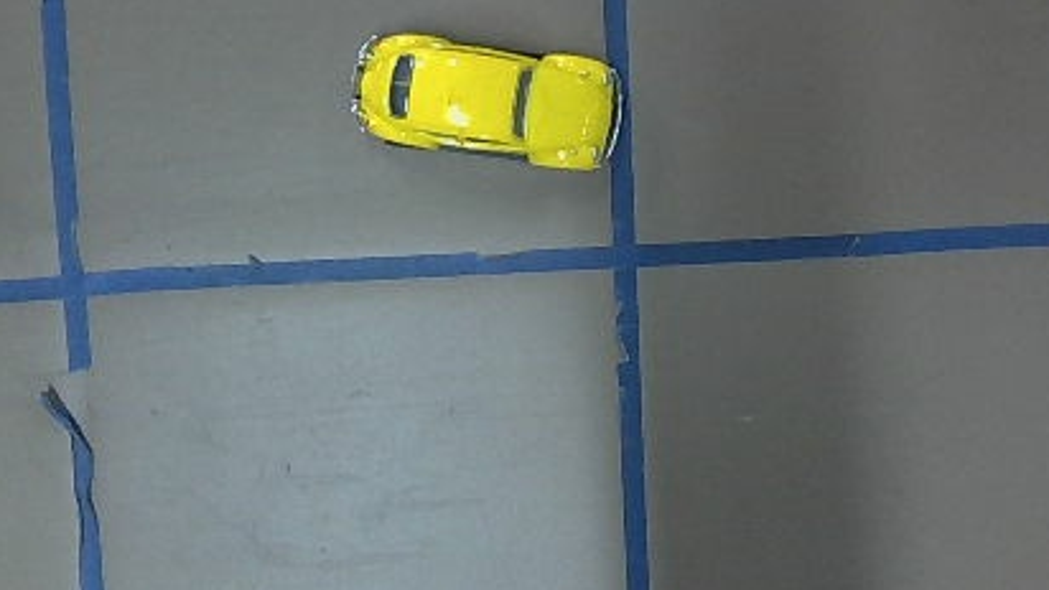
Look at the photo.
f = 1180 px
The span of the car at (431, 92) along its longest direction is 112 millimeters.
The distance between the lens and the car at (431, 92) is 477 millimeters.
The real width of the car at (431, 92) is roughly 41 millimeters.
